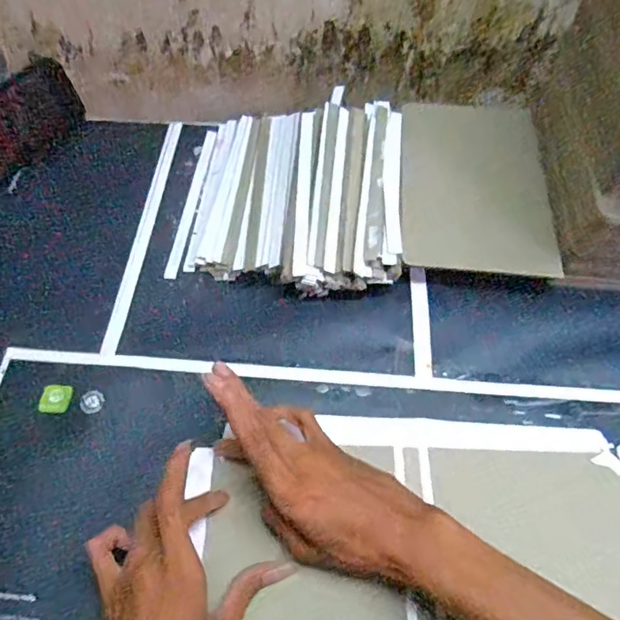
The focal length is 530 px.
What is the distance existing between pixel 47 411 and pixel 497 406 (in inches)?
14.94

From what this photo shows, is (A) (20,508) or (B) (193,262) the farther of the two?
(B) (193,262)

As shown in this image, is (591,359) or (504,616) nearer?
(504,616)

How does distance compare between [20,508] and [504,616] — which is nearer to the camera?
[504,616]

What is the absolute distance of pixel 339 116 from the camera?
572 millimetres

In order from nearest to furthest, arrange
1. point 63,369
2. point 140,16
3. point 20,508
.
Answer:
point 20,508
point 63,369
point 140,16

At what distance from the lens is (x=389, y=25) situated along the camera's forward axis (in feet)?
2.005

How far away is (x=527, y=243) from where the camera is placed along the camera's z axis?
629 mm

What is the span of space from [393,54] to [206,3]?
0.752 feet

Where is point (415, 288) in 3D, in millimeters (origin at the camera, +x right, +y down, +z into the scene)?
(101, -21, 518)

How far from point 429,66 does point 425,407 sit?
428 mm

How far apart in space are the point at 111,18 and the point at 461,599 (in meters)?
0.662

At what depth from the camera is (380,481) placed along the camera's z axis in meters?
0.375

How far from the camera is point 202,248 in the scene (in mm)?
524

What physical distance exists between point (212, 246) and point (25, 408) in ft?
0.729

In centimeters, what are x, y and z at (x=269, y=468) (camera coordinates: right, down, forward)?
(-2.7, 10.4, 35.0)

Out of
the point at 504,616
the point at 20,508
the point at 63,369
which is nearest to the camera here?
the point at 504,616

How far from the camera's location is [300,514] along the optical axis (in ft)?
1.152

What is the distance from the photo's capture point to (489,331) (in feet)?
1.649

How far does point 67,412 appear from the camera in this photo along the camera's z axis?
1.446ft

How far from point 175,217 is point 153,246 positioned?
0.137ft

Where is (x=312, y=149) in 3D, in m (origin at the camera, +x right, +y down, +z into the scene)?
(0.003, -0.169, 0.551)

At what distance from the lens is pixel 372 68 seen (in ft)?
2.133
